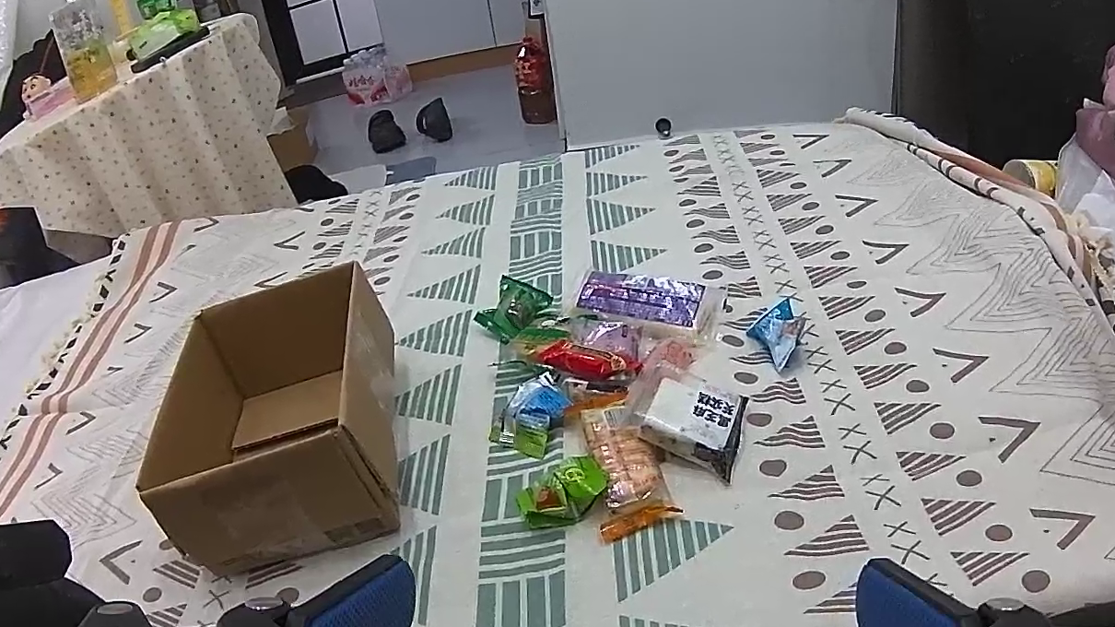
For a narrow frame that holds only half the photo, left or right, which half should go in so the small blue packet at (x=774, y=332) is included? Right.
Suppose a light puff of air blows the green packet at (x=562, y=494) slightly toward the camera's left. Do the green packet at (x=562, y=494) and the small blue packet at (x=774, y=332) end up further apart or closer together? Further apart.
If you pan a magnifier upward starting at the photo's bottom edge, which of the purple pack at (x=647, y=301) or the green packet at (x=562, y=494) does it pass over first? The green packet.
